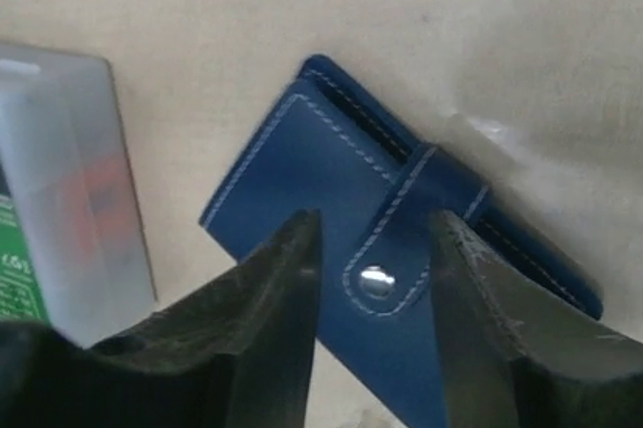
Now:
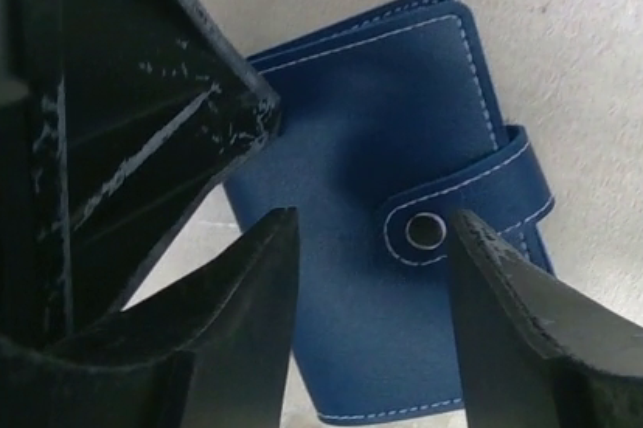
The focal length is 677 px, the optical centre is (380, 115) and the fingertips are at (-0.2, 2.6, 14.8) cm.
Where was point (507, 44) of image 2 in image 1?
[407, 60]
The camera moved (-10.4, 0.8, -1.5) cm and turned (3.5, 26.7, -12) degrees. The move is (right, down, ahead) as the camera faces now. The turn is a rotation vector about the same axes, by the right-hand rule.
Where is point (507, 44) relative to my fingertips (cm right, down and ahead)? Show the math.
Same point in image 1: (407, 60)
Lens distortion: small
Without the rotation = (407, 60) rotated by (-3.5, -26.7, 12) degrees = (84, 71)
Parallax in x = 84 - 507 = -423 px
Pixels from centre = 84 - 380 = -296 px
Depth = (focal length × move right - pixels from centre × move ahead) / parallax = (677 × (-10.4) - (-296) × (-1.5)) / (-423) = (-7040.8 - 444) / (-423) = -7484.8 / (-423) = 17.7 cm
Right of the camera = (x - centre x) × depth / focal length = (507 - 380) × 17.7 / 677 = 3.3 cm
Down from the camera = (y - centre y) × depth / focal length = (44 - 115) × 17.7 / 677 = -1.9 cm
Offset = (right, down, depth) - fingertips = (3.3, -1.9, 17.7) - (-0.2, 2.6, 14.8) = (3.5, -4.5, 2.9) cm
If I closed now, would that point be between the fingertips? no
